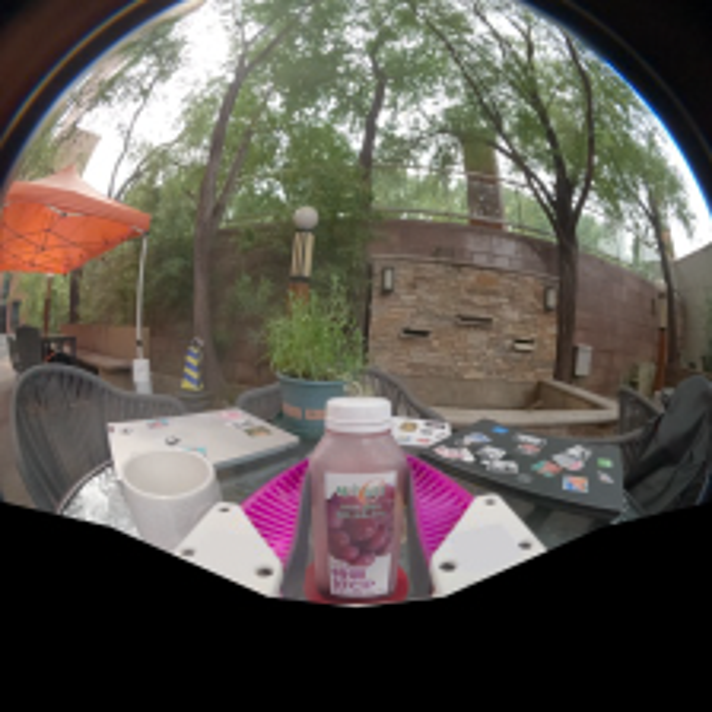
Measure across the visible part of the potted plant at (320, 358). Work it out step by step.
Actual size ≈ 17.3 cm
Opposite edges: (275, 370), (362, 348)
Size in pixels = √((362 − 275)² + (370 − 348)²) = 90 px
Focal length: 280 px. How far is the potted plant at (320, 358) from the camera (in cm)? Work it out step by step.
Distance = focal length × actual size / size in pixels = 280 × 17.3 / 90 = 53.8 cm
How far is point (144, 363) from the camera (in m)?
2.454
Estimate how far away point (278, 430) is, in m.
0.481
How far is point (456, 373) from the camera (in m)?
3.108
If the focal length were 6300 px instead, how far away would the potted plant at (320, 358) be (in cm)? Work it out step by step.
Distance = focal length × actual size / size in pixels = 6300 × 17.3 / 90 = 1211.0 cm
